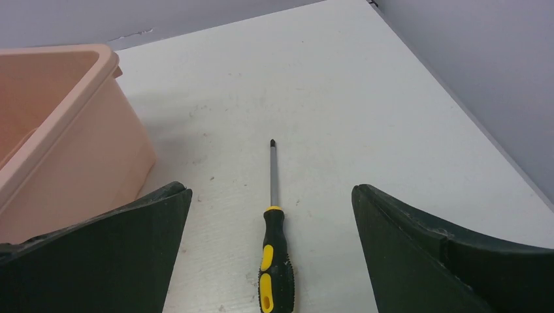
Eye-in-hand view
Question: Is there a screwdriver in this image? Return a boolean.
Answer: true

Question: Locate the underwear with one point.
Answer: not in this picture

